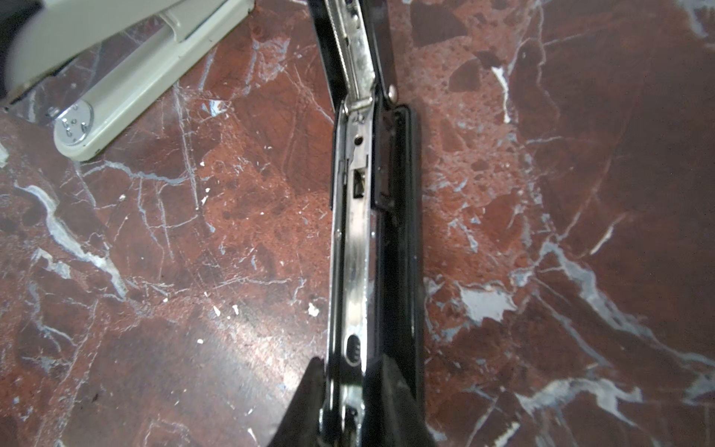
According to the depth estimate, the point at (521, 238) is 4.3 in from the camera.
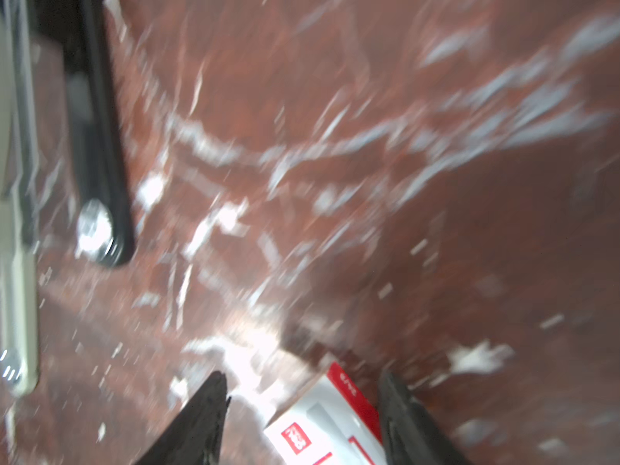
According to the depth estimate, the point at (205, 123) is 4.7 in from the camera.
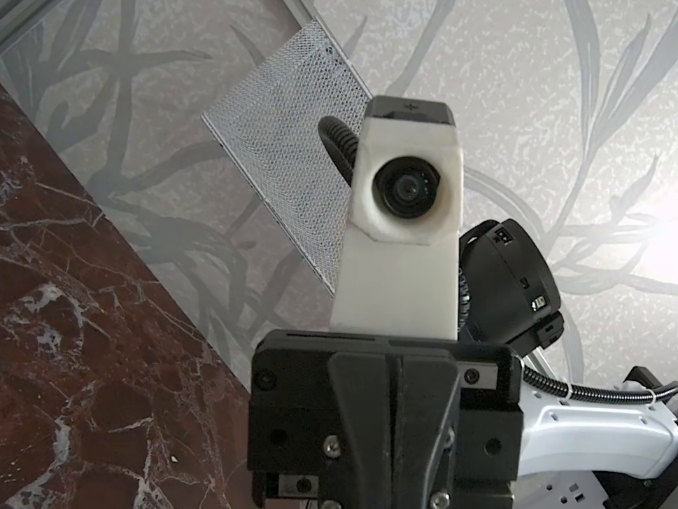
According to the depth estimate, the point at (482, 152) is 26.5 in from the camera.
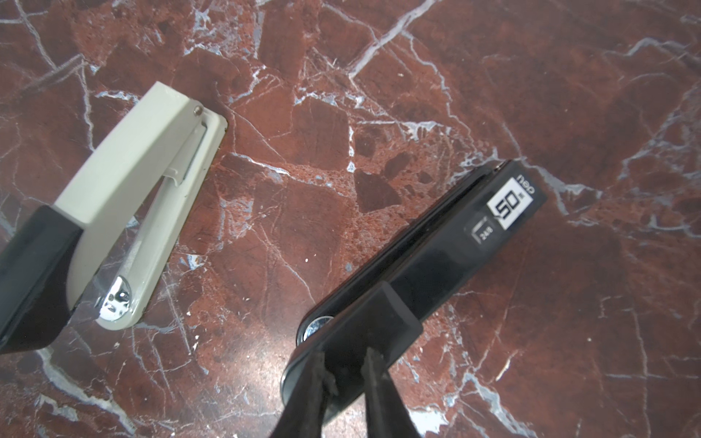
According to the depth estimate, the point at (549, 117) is 5.7 in from the camera.
